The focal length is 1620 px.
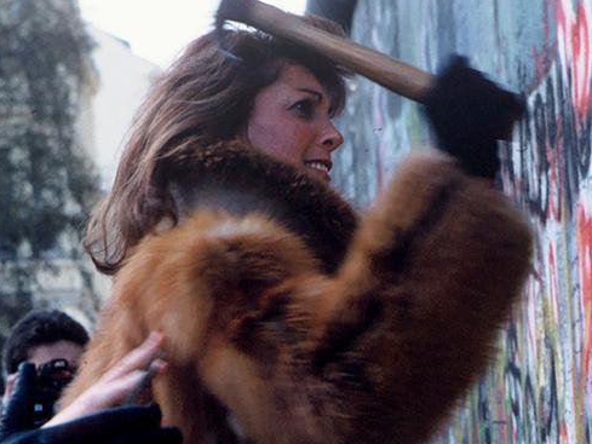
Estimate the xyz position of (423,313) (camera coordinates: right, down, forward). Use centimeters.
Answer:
(20, 15, 260)

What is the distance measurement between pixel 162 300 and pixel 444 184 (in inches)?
21.3

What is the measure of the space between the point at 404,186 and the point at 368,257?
13 cm

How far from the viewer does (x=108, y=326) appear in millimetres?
3045

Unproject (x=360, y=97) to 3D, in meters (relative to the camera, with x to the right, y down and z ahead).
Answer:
(0.45, -0.88, 11.46)

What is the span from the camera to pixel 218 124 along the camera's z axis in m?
3.17

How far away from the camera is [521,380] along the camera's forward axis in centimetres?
557

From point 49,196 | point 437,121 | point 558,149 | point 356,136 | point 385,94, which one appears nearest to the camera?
point 437,121

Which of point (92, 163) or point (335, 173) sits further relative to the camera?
point (92, 163)

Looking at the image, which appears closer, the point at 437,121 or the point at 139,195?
the point at 437,121

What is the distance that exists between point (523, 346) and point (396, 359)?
2945mm

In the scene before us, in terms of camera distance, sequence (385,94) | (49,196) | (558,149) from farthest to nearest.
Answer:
(49,196) > (385,94) > (558,149)

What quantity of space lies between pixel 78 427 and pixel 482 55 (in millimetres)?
3982

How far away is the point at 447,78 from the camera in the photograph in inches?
100

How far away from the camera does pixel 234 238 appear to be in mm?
2807

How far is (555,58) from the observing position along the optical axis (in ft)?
15.6

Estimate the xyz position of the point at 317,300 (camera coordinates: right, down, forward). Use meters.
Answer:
(0.04, 0.13, 2.71)

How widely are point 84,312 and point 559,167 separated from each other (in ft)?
72.8

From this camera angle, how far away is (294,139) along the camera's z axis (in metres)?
3.26

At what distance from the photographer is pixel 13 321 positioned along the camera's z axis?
23392 mm

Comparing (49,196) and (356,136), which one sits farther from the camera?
(49,196)

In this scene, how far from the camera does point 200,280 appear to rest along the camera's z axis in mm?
2775

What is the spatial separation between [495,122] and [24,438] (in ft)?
2.85
